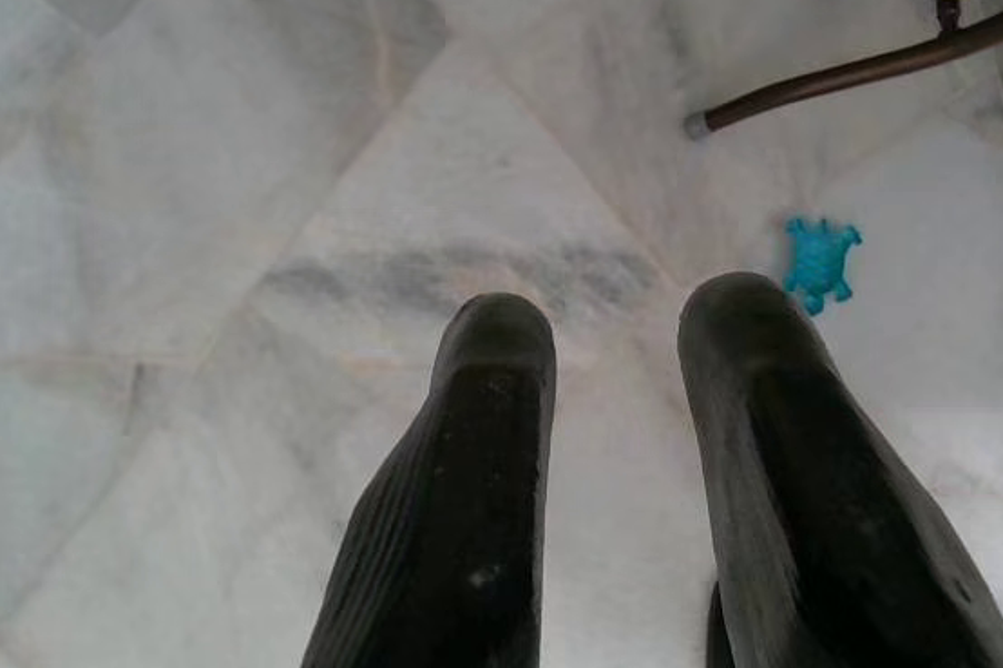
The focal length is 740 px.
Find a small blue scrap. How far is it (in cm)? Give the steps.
Position in the image: (821, 247)
Opposite edges: (821, 310), (824, 220)
Apparent size = sqrt((824 - 821)**2 + (310 - 220)**2) = 90 px
Real size ~ 8.5 cm
Distance from the camera = focal length * real size / apparent size = 740 * 8.5 / 90 = 69.9 cm
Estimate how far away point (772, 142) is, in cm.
72.0
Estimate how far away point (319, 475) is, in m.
0.689
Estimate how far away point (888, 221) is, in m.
0.696
